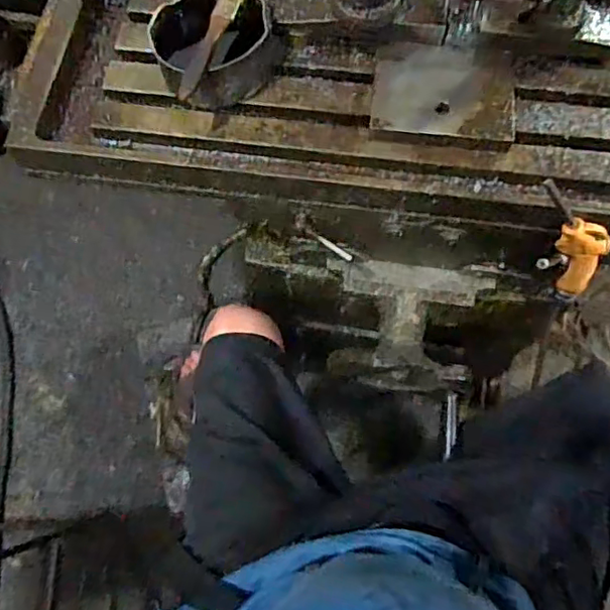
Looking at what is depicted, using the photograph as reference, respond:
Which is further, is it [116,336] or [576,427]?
[116,336]

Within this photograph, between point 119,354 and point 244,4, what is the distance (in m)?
0.986

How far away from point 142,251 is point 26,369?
38.3 cm

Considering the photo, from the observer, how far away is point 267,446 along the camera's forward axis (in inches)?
25.34

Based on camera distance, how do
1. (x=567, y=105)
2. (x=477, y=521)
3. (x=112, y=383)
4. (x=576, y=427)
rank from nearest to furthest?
(x=567, y=105)
(x=477, y=521)
(x=576, y=427)
(x=112, y=383)

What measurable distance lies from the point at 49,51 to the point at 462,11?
41.1 centimetres

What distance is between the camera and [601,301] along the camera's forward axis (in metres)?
1.389

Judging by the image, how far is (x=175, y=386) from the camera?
118.0 cm

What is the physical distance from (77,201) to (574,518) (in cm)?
128.4

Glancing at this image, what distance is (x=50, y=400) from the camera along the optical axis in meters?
1.352

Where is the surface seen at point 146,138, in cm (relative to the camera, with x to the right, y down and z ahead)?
(-15.2, -16.2, 55.5)

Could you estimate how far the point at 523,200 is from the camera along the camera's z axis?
54.4 cm

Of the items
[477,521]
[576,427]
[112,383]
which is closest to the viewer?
[477,521]

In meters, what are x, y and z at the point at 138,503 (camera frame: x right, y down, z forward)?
(-0.357, 0.414, 1.302)

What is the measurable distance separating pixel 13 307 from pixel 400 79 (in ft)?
3.924

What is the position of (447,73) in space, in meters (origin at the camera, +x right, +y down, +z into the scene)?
(0.134, -0.222, 0.550)

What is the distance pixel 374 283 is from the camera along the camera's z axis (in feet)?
2.266

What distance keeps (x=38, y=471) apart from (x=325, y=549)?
3.171 ft

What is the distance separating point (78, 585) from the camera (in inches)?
47.02

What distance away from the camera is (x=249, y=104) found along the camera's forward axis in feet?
1.833

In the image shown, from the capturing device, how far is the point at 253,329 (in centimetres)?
71.8

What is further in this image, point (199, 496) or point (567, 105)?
point (199, 496)

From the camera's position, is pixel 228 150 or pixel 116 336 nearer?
pixel 228 150
